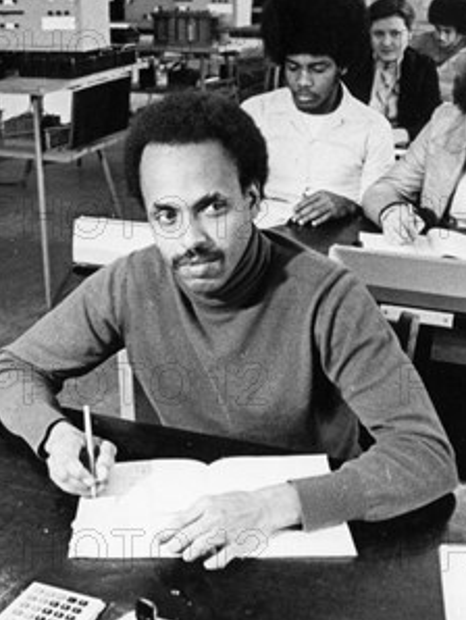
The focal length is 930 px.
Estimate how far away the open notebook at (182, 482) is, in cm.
114.8
